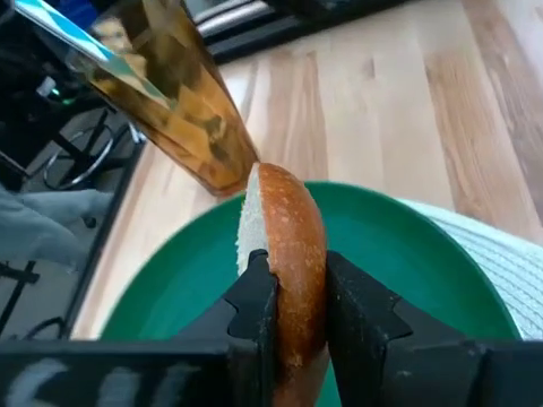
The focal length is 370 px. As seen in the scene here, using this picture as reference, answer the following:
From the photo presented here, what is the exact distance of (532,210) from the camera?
0.230 meters

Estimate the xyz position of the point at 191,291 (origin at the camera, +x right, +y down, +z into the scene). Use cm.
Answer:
(-6.0, 6.6, 27.5)

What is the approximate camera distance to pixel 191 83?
26.5 cm

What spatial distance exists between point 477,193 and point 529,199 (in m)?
0.029

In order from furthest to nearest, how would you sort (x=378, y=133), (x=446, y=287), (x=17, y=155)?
1. (x=17, y=155)
2. (x=378, y=133)
3. (x=446, y=287)

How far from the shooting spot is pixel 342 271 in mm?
92

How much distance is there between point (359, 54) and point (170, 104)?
0.735ft

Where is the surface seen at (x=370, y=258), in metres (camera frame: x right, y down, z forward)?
(0.061, 0.034, 0.230)

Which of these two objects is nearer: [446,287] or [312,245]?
[312,245]

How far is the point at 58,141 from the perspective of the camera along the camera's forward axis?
2.018m

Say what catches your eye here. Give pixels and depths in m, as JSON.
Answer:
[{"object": "green plate", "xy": [407, 260], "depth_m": 0.216}]

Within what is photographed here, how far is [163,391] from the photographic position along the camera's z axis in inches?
1.40

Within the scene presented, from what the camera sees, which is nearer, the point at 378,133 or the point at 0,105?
the point at 378,133

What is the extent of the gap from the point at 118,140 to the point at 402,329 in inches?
88.57

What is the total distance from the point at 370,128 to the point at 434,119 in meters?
0.052

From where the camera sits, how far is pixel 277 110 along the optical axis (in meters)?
0.393

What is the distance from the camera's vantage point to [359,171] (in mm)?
301

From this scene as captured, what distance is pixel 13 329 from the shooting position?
1.614 metres
